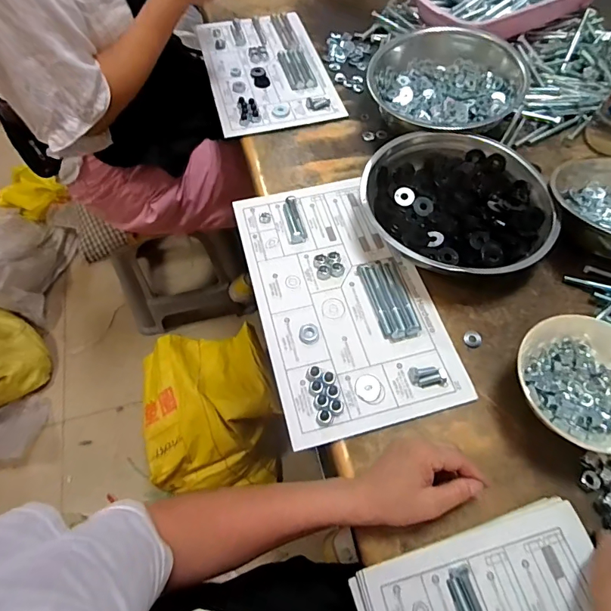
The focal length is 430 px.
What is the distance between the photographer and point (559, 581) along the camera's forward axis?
408mm

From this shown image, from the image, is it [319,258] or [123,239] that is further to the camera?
[123,239]

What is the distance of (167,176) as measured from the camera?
0.850 meters

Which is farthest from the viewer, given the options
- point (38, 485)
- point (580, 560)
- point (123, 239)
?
point (38, 485)

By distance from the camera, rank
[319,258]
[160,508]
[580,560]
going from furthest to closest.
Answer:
1. [319,258]
2. [580,560]
3. [160,508]

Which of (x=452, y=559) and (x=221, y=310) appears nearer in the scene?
(x=452, y=559)

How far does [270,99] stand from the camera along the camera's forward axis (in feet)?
2.652

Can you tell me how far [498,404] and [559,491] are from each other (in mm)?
106

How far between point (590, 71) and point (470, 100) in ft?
0.798

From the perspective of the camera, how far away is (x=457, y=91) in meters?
0.753

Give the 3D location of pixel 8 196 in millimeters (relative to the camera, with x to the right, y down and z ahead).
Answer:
(-1075, -396, 1545)

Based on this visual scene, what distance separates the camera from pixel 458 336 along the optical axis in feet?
1.789

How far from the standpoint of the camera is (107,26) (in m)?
0.657

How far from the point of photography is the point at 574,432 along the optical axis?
455mm

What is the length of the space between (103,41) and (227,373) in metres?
0.761

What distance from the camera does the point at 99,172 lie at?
0.832 meters

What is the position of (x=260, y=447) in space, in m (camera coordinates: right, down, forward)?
(-0.123, 0.388, 1.167)

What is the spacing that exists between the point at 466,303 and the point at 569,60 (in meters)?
0.563

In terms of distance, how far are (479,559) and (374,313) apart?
0.287m

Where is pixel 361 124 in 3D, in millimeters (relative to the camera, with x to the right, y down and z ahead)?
(100, -327, 770)

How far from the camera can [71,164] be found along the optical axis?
819mm

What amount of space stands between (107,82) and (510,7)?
722 millimetres

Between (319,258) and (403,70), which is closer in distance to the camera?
(319,258)
